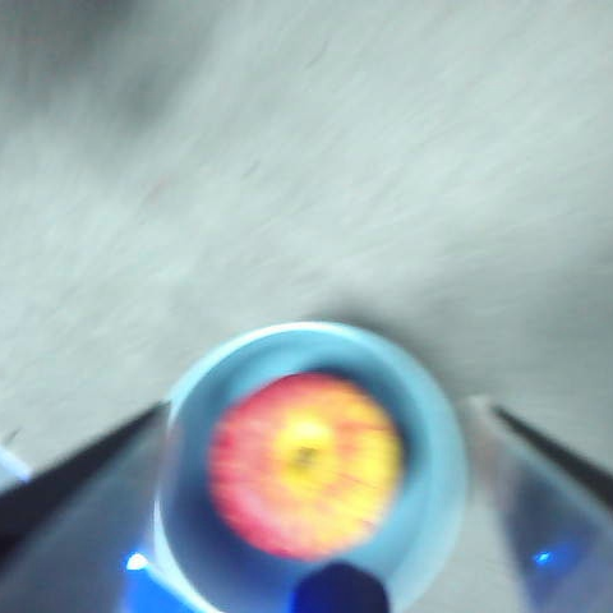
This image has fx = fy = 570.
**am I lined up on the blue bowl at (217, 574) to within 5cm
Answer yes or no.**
No

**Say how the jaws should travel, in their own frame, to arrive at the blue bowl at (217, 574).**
Left: 4.5cm; down: 11.1cm; forward: 6.1cm

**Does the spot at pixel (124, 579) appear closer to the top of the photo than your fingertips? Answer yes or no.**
No

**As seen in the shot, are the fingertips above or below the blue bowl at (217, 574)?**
Above

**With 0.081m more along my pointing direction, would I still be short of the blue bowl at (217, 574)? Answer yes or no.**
No

